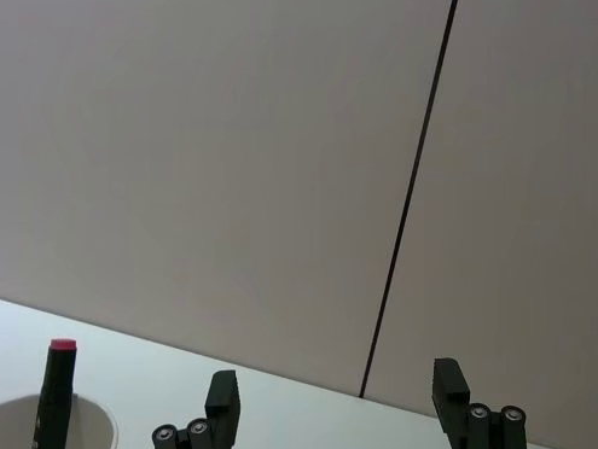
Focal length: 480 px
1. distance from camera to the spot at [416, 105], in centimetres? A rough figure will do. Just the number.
45
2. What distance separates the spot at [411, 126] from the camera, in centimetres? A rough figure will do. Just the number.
45
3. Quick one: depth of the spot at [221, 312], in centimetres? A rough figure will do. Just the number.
58
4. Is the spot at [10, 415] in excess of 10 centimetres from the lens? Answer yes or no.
yes
